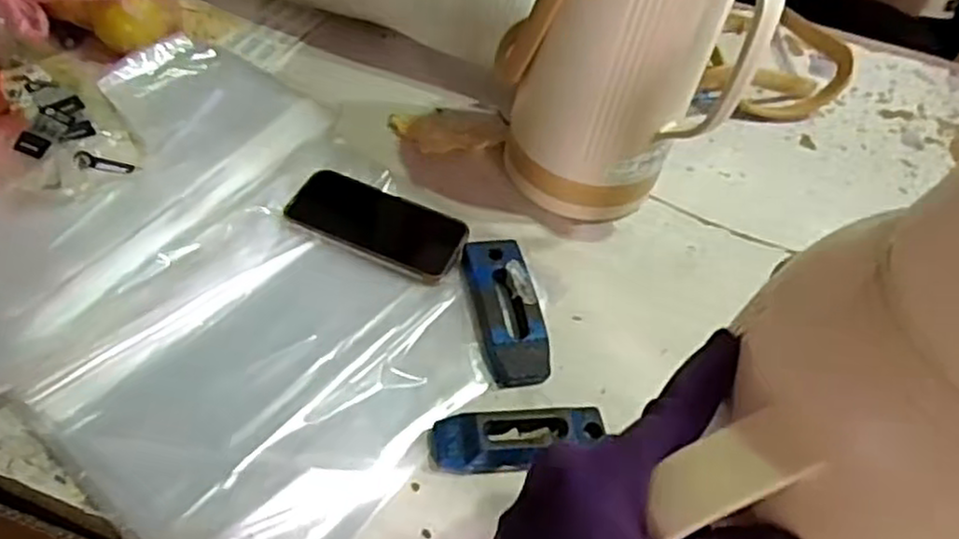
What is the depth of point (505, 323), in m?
0.628
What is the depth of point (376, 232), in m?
0.686
